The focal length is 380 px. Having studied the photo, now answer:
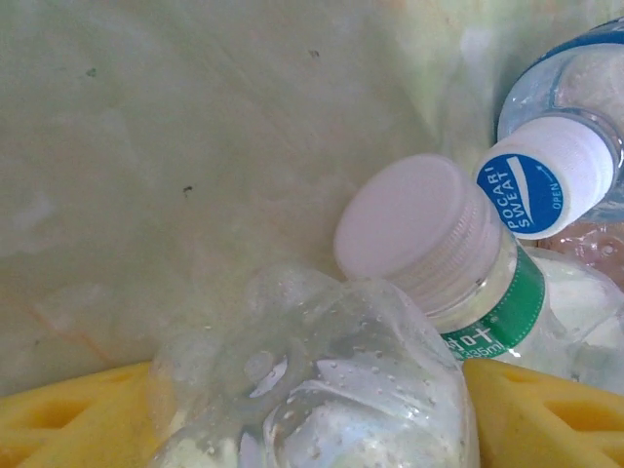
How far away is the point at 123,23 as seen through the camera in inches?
2.81

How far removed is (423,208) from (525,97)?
0.252ft

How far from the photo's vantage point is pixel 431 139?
0.421 ft

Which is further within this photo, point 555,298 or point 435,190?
point 555,298

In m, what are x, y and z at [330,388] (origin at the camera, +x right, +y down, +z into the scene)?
(0.003, 0.027, 0.066)

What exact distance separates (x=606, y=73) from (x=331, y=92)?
78mm

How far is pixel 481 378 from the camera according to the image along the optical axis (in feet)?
0.255

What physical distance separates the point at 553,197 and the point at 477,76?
0.198ft

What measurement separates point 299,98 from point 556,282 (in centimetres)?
9.0

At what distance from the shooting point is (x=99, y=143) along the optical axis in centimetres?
7.3

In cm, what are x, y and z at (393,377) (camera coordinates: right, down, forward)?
(1.4, 2.5, 6.7)

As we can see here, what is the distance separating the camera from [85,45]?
69 mm

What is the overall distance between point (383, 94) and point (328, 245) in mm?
47

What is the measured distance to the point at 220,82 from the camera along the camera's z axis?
8.4cm

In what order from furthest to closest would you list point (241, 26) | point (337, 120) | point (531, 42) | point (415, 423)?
point (531, 42)
point (337, 120)
point (241, 26)
point (415, 423)

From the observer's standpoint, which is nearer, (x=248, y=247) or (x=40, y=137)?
(x=40, y=137)

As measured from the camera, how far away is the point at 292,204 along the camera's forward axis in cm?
10.1

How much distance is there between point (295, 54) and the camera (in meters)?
0.093

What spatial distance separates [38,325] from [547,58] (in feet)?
0.526

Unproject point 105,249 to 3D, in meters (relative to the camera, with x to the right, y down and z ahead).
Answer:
(-0.042, 0.003, 0.077)

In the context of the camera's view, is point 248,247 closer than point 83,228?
No

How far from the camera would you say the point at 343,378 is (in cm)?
6.7

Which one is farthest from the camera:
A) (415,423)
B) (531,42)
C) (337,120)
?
(531,42)
